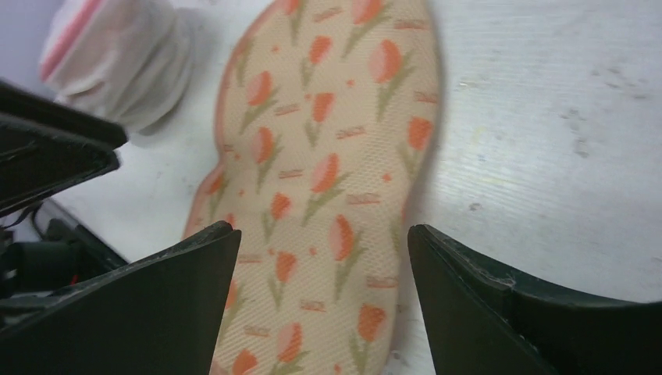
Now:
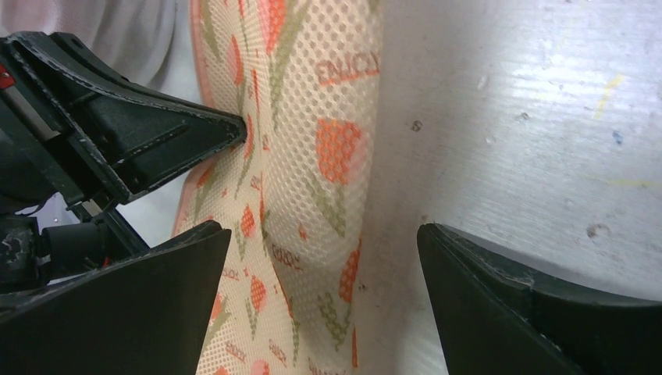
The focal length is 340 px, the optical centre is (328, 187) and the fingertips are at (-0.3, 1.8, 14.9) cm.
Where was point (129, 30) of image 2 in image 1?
[154, 79]
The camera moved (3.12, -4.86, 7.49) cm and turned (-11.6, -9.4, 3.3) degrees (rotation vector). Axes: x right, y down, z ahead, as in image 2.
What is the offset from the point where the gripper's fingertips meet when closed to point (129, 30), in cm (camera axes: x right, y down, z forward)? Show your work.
In image 1: (154, 79)
Lens distortion: small
With the camera's turn undone = (154, 79) rotated by (11.6, 9.4, -3.3) degrees = (201, 17)
Shift in x = 201 - 129 = 72 px
Pixels from centre = 201 - 328 = -127 px
Depth = (focal length · move right - pixels from centre · move ahead) / shift = (340 · 3.12 - (-127) · 7.49) / 72 = (1060.8 - (-951.23)) / 72 = 2012.03 / 72 = 27.9 cm
Right of the camera ≈ -16.6 cm
Down from the camera ≈ -13.0 cm
From the fingertips = (right, down, depth) - fingertips = (-16.6, -13.0, 27.9) - (-0.3, 1.8, 14.9) = (-16.3, -14.8, 13.0) cm
Would closing now pinch that exact spot? no
